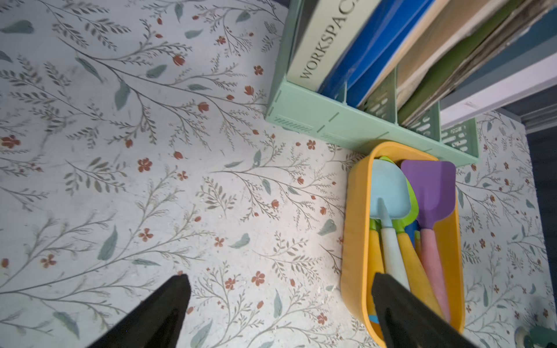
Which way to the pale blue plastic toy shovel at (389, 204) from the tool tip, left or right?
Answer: Right.
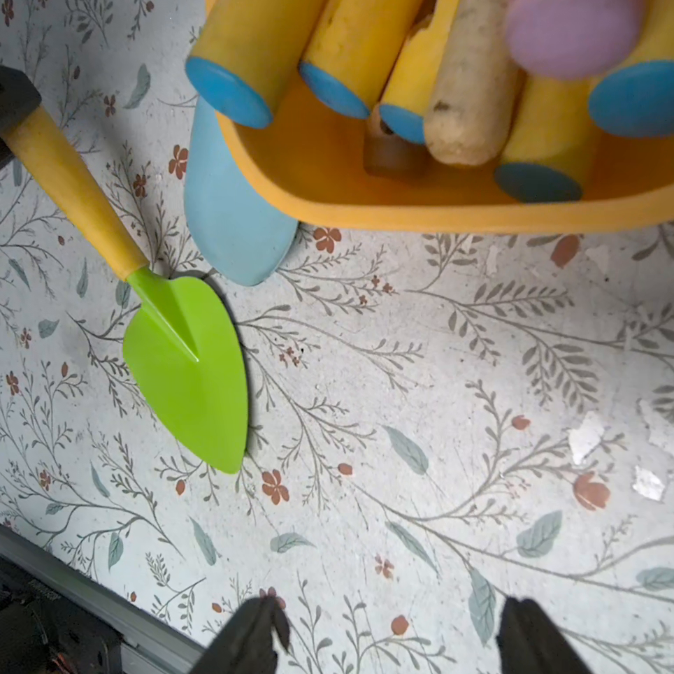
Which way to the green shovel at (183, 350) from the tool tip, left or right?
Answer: Left.
